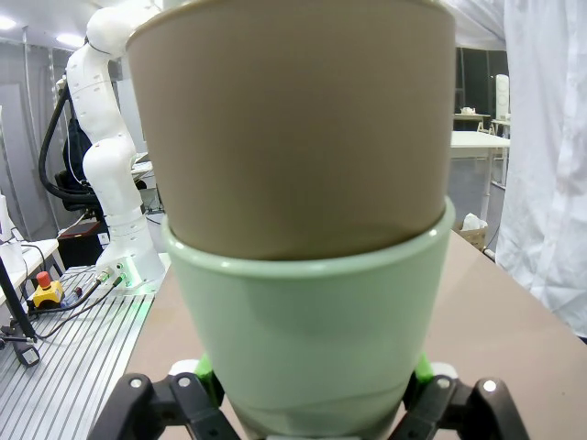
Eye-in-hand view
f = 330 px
Q1. Who's farther from the camera here, the point at column 89, row 395 or the point at column 340, row 396?
A1. Probably the point at column 89, row 395.

Q2. Who's farther from the camera here, the point at column 268, row 407 or the point at column 86, row 412?
A2. Probably the point at column 86, row 412.

Q3. Who's farther from the camera here, the point at column 168, row 310 or the point at column 41, row 75?
A3. Probably the point at column 41, row 75.

Q4. Depth of the point at column 38, row 118 from the viewer?
A4. The depth is 128.9in.

